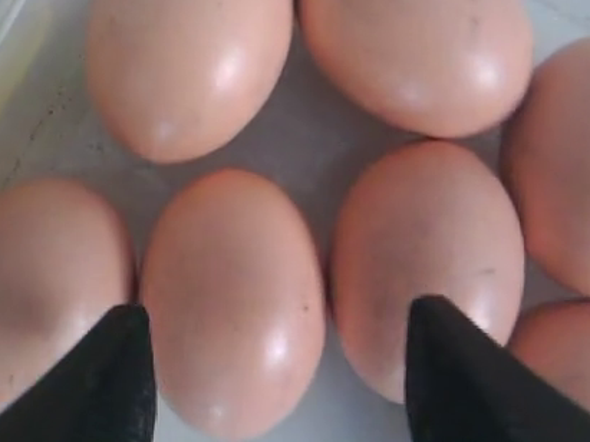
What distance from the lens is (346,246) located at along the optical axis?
15.9 cm

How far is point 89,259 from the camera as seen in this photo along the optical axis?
14.3cm

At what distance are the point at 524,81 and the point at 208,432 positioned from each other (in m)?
0.101

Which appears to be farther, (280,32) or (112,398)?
(280,32)

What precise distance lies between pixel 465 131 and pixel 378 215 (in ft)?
0.088

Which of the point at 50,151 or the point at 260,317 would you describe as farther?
the point at 50,151

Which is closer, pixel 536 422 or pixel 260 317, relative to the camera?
pixel 536 422

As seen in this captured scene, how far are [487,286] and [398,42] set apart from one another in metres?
0.053

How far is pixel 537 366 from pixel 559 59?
6.8cm

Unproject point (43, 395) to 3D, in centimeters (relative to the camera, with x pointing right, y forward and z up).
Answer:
(-3.1, 8.8, -2.1)

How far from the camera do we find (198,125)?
0.472 feet

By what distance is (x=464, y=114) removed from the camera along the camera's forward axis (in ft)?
0.491

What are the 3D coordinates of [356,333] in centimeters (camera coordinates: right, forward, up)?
(1.3, 15.8, -2.4)

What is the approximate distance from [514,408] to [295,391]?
0.230 feet

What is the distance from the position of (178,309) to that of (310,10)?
6.9 cm

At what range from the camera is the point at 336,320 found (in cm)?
16.4

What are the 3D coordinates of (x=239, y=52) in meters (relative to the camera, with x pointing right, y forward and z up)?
(-0.011, 0.139, 0.034)

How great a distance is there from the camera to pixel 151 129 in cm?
14.3

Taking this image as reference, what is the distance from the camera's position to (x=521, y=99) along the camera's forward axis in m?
0.160

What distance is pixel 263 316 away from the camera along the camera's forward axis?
0.143 metres

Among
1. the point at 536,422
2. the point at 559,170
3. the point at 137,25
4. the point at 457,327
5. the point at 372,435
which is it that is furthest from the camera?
the point at 372,435

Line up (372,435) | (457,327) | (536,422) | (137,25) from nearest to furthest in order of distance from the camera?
(536,422) < (457,327) < (137,25) < (372,435)

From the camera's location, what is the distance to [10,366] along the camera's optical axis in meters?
0.138
